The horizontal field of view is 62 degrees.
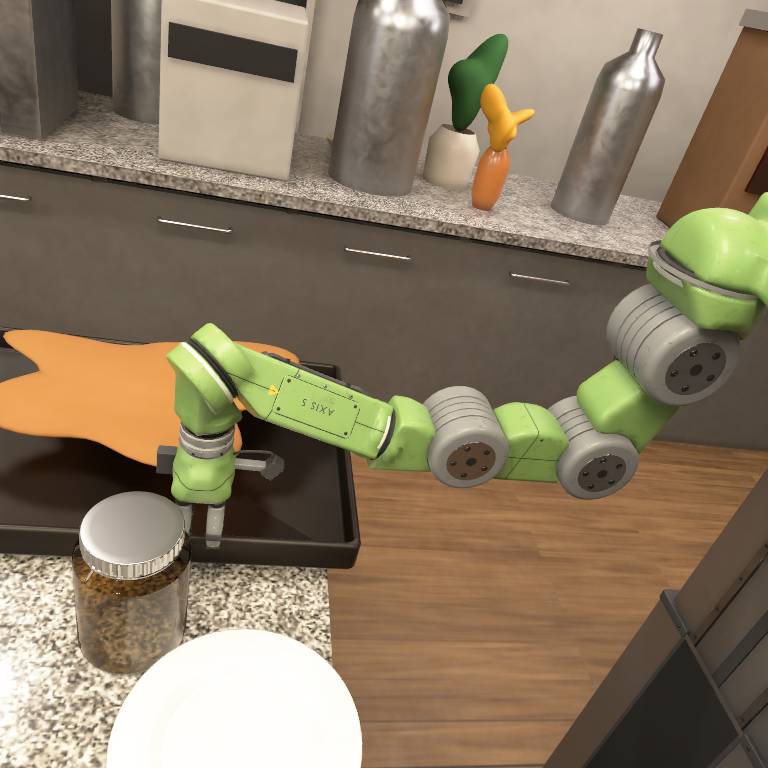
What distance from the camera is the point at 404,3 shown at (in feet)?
6.884

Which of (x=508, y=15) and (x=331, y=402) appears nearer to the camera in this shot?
(x=331, y=402)

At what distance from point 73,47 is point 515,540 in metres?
2.438

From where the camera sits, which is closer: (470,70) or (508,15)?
(470,70)

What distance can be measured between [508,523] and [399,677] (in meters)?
0.818

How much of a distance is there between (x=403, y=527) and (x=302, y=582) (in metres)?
1.482

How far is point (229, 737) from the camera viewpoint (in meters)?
0.686

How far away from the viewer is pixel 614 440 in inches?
30.20

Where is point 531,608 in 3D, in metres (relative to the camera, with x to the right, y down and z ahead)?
(0.492, 0.748, 2.145)

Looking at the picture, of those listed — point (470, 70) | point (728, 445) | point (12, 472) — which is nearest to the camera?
point (12, 472)

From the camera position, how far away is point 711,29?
3.472 m

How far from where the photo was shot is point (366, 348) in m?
2.672

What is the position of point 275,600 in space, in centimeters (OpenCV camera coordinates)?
(-14.2, 28.4, 84.3)

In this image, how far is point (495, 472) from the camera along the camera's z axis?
0.768 m

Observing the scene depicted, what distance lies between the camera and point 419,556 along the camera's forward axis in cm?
222.8

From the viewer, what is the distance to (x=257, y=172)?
7.511ft

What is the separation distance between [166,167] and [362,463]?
4.253 feet

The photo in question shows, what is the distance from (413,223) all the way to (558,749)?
1717 mm

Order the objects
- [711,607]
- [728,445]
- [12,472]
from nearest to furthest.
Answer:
[711,607] < [12,472] < [728,445]

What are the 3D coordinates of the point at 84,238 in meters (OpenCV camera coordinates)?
(-1.057, -0.513, 2.270)

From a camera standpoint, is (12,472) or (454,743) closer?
(12,472)

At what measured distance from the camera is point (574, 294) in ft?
8.670

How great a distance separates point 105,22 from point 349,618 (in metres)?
2.985
